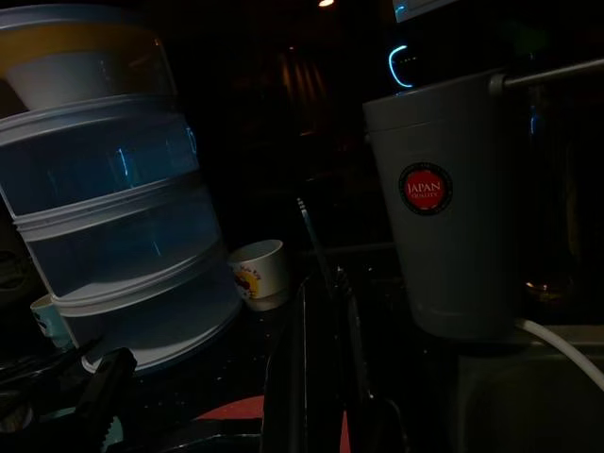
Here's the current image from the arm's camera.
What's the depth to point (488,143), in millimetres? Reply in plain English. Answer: Point (488,143) sits 319 mm from the camera.
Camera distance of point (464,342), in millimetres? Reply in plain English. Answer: Looking through the camera, point (464,342) is about 381 mm away.
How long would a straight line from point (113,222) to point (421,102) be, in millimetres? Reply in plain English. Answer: From point (113,222) to point (421,102) it is 332 mm.
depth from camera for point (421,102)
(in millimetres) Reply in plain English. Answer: Along the camera's viewing axis, point (421,102) is 309 mm out.
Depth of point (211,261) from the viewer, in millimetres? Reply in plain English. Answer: In this image, the depth of point (211,261) is roughly 501 mm.
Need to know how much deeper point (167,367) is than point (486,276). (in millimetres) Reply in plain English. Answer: Relative to point (486,276), point (167,367) is further back by 108 mm.
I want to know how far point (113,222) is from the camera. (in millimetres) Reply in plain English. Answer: Point (113,222) sits 411 mm from the camera.
